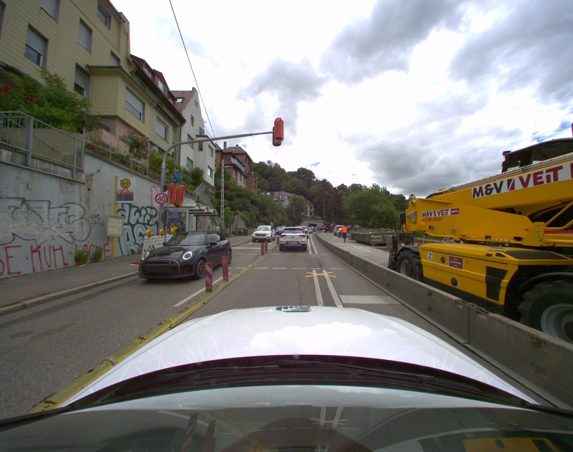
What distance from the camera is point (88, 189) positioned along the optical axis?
835 centimetres

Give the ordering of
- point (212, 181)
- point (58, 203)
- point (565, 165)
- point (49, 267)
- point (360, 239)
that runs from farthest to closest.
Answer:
1. point (212, 181)
2. point (360, 239)
3. point (58, 203)
4. point (49, 267)
5. point (565, 165)

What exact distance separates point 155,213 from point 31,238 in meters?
6.18

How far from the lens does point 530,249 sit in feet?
10.0

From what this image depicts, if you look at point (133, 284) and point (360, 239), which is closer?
point (133, 284)

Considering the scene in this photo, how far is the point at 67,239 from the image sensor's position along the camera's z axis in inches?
293

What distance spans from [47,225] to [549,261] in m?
11.9

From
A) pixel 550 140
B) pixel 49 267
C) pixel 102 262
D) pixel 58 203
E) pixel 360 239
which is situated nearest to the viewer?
pixel 550 140

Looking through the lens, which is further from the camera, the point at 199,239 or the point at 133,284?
the point at 199,239

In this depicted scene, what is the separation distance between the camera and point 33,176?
6605 mm

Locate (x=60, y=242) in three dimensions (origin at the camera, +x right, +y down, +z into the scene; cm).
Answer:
(-773, 57, 722)

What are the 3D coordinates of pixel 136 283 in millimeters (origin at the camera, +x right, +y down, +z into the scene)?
(-4324, 1629, 5999)

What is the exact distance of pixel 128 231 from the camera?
10.3 meters

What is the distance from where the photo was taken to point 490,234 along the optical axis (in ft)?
12.8

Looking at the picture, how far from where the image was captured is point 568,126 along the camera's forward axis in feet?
7.37

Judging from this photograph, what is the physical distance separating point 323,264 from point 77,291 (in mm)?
7306

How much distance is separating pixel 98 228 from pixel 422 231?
11.7m

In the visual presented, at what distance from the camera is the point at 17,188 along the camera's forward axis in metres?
6.21

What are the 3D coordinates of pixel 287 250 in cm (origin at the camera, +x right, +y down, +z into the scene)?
(-16, 165, 1377)

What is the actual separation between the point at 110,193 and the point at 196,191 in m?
13.1

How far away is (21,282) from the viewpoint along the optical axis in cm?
550

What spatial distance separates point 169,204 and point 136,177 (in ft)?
7.85

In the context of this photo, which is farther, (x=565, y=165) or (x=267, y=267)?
(x=267, y=267)
